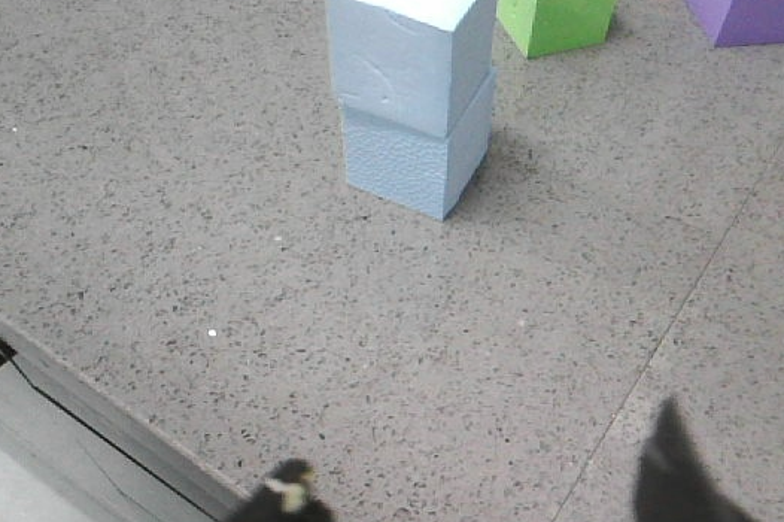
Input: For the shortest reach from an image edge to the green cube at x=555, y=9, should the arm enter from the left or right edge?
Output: Right
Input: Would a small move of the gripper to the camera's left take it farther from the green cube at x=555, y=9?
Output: Yes
